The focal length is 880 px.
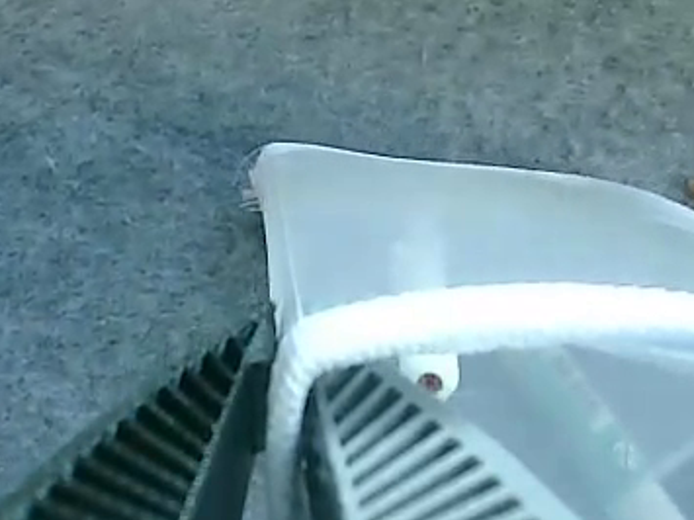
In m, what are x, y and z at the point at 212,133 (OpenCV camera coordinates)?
(-0.049, -0.046, 0.316)

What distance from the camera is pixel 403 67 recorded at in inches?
12.98

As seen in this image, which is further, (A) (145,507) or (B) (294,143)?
(B) (294,143)

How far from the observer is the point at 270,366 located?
0.415 ft

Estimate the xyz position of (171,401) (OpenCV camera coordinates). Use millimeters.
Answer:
(-23, 19, 117)

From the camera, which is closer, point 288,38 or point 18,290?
point 18,290

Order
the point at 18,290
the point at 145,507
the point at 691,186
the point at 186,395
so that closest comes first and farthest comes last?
1. the point at 145,507
2. the point at 186,395
3. the point at 18,290
4. the point at 691,186

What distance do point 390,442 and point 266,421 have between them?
0.023m

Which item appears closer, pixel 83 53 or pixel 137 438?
pixel 137 438

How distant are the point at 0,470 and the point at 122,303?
0.203ft

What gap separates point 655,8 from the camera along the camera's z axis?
1.128ft

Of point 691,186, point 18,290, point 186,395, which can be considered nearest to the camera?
point 186,395

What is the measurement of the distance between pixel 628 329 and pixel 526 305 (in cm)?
1.4

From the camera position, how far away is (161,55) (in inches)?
12.88

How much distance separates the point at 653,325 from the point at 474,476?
1.37 inches

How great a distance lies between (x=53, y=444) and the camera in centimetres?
27.3

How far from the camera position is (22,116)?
315 mm

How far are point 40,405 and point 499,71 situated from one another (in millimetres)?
200

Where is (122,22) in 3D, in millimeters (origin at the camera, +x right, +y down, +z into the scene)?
(-87, -91, 332)

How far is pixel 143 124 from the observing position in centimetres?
31.6

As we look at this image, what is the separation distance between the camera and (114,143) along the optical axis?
31.3 centimetres

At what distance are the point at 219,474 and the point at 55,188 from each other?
22.1 centimetres

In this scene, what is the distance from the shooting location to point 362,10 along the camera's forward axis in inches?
13.34
